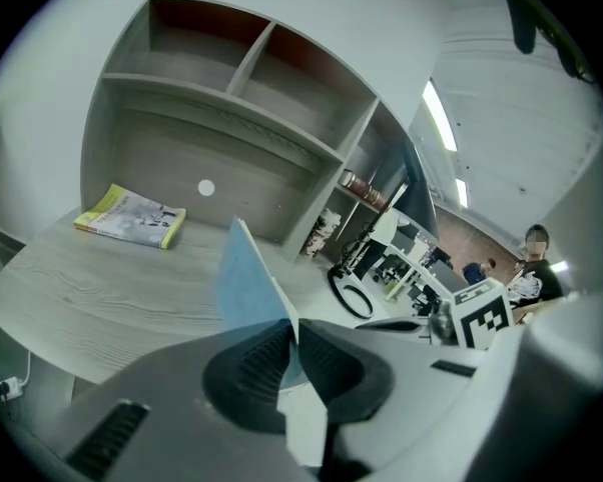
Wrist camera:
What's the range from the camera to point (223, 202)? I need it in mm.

Roughly 426mm

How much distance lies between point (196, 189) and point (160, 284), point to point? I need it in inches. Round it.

Roughly 12in

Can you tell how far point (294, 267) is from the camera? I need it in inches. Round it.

Roughly 18in

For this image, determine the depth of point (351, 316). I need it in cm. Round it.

Roughly 37cm

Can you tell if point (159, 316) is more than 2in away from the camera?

Yes

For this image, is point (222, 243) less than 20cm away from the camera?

No

